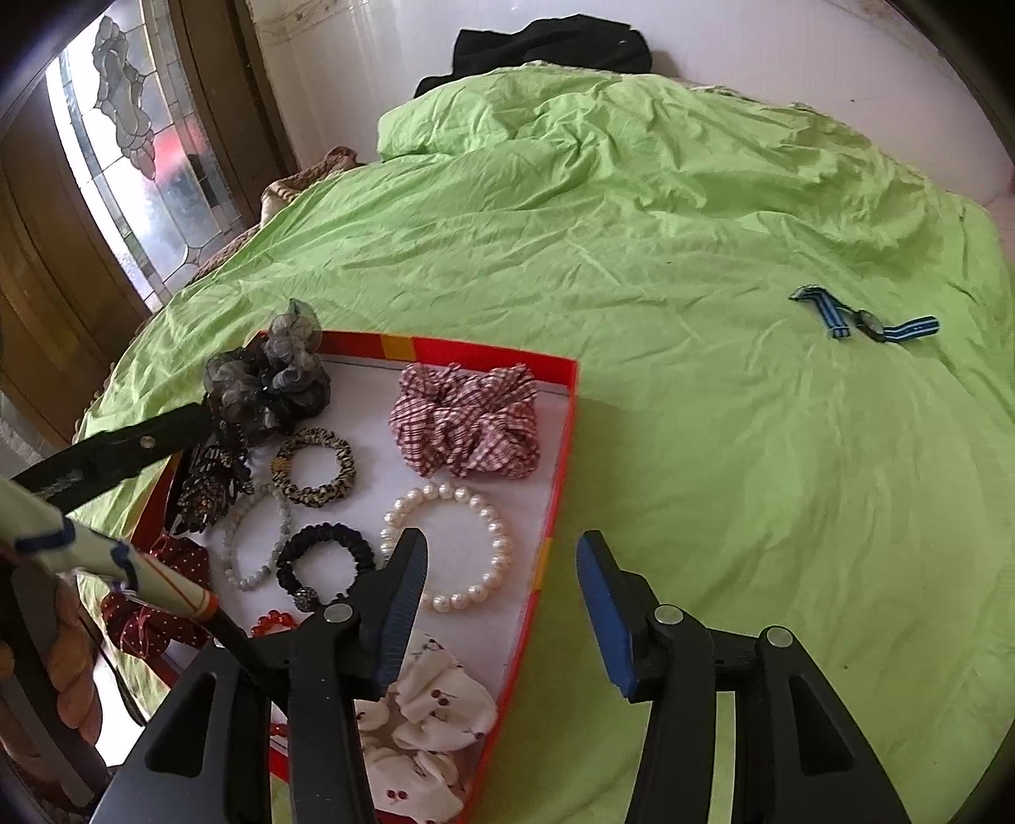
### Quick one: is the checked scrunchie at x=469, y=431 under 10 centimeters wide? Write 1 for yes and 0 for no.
1

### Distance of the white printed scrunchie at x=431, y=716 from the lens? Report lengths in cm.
12.4 centimeters

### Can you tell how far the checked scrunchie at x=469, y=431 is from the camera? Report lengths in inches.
7.9 inches

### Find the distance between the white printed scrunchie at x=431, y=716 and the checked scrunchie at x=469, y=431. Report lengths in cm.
13.7 centimeters

